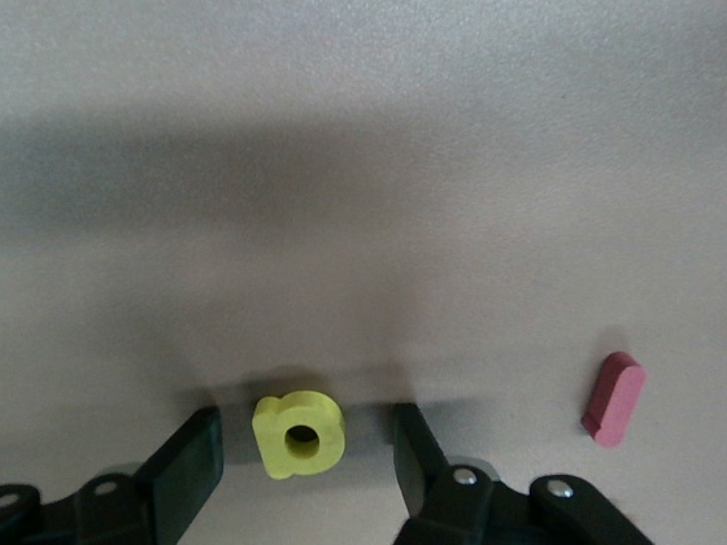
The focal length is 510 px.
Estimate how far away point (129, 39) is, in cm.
11.6
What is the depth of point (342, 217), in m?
0.13
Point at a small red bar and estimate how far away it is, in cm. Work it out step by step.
Location: (616, 397)
Edge pixels: (596, 443), (630, 355)
Apparent span = √((630 − 596)² + (443 − 355)²) = 94 px
Actual span ≈ 2.9 cm
Distance from the camera = focal length × actual span ÷ apparent span = 510 × 2.9 ÷ 94 = 15.7 cm
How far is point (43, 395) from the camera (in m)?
0.15
